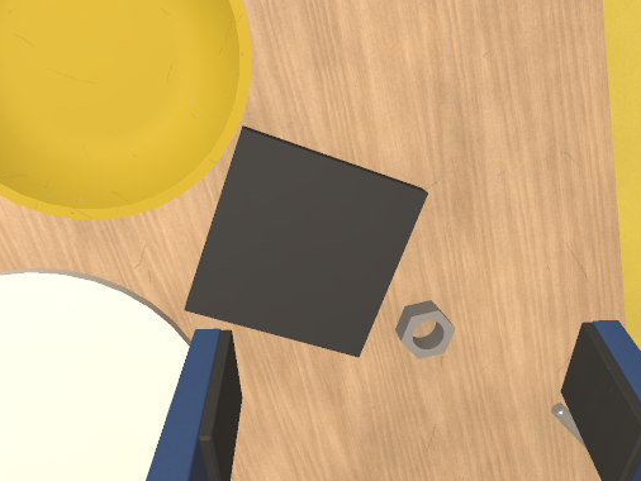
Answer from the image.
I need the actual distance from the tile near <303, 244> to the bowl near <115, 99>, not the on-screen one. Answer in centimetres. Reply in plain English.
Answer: Estimated: 6.7 cm.
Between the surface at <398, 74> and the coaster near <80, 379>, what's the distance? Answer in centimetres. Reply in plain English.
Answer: 13.7 cm or so.
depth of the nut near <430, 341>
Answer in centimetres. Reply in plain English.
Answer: It's 18.9 cm away.
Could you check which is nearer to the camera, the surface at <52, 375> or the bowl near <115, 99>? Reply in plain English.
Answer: Should be the bowl near <115, 99>.
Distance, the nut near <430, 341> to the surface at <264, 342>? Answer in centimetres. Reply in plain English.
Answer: 5.6 cm
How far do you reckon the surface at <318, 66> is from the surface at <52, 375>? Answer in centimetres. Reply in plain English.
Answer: ~12.6 cm
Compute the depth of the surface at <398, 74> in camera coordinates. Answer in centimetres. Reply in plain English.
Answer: Roughly 16.4 cm.
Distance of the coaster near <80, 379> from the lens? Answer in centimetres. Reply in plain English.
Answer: The depth is 17.8 cm.
